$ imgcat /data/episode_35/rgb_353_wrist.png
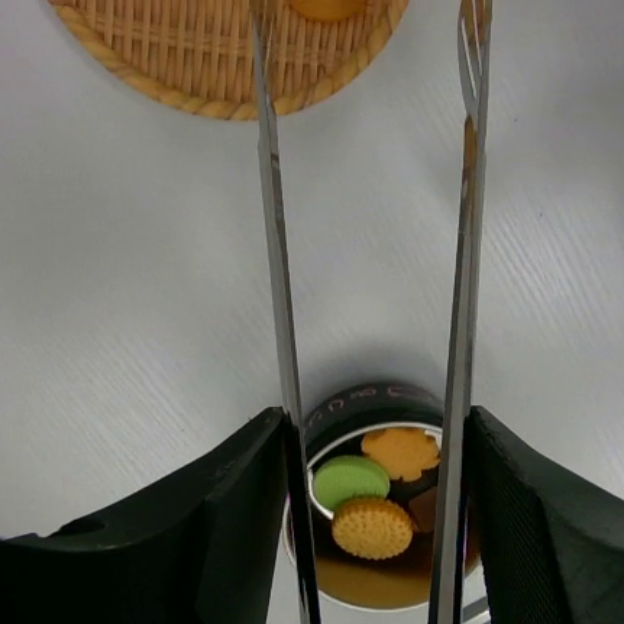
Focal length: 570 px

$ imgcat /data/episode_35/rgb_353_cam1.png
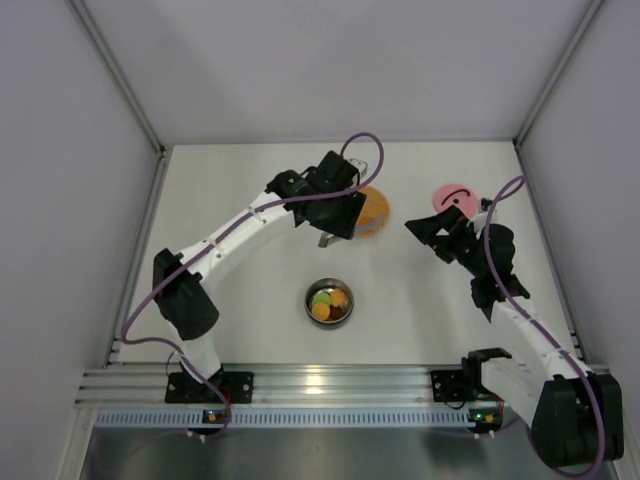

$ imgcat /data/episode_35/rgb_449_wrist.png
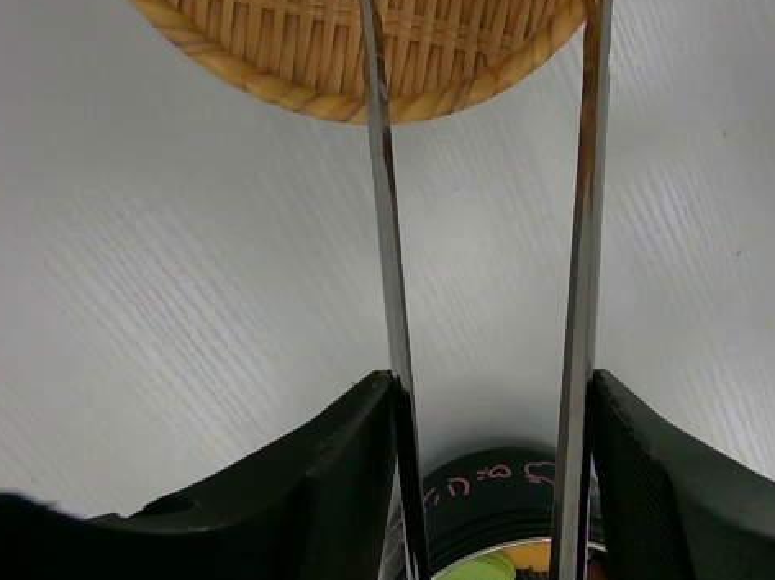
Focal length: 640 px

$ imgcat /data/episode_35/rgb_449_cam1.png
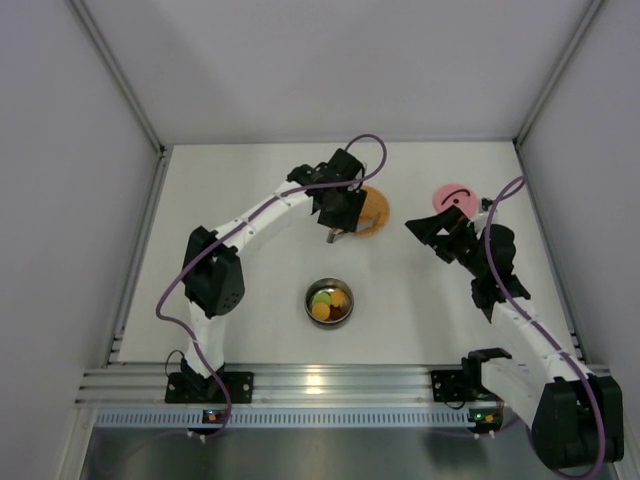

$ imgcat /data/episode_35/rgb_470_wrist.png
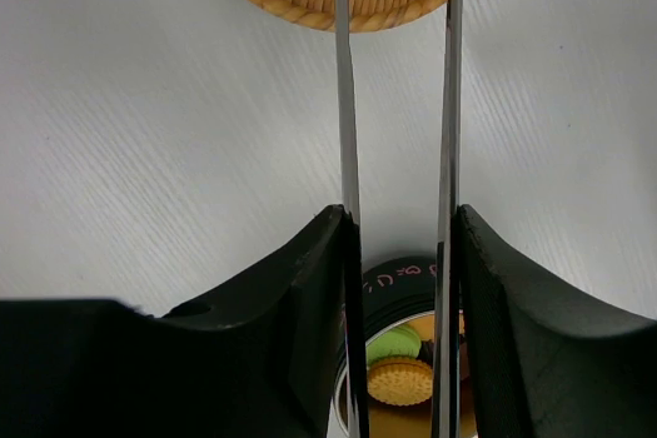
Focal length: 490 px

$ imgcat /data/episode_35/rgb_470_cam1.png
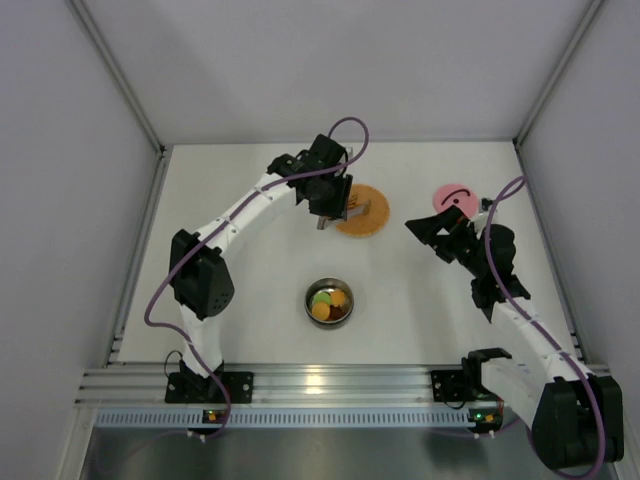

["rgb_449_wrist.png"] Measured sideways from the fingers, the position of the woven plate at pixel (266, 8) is 7.2cm to the left.
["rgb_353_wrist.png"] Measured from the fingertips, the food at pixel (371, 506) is 18.7cm away.
